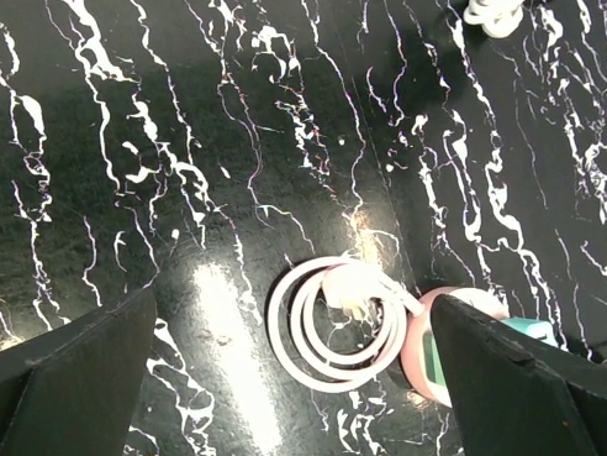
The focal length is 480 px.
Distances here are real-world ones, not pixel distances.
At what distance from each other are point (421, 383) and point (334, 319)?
88 millimetres

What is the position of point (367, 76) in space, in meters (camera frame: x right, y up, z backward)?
(0.054, 0.130, -0.416)

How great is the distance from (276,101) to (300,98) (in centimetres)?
2.1

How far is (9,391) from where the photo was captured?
7.3 cm

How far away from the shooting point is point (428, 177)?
1.410 ft

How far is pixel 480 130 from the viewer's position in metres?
0.457

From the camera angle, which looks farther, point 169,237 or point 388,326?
point 388,326

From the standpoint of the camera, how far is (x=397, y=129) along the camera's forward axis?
0.423 meters

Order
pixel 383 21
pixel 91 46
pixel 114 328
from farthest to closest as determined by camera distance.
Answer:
pixel 383 21
pixel 91 46
pixel 114 328

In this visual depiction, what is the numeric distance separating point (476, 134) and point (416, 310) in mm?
182

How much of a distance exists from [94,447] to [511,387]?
0.296 ft

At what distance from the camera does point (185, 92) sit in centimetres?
35.7

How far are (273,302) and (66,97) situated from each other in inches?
7.98

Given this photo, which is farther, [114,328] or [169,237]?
[169,237]

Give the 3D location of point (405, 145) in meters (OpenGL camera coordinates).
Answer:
(0.089, 0.072, -0.424)

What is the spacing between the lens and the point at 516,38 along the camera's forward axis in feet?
1.592

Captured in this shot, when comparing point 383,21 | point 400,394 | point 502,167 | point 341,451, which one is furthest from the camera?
point 502,167

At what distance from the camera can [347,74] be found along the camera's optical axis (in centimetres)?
40.9

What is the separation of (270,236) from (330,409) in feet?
0.473

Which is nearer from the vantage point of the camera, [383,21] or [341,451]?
[341,451]

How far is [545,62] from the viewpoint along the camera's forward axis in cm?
49.8

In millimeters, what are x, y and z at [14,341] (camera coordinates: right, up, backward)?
(-185, -72, -301)

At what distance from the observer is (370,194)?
407mm
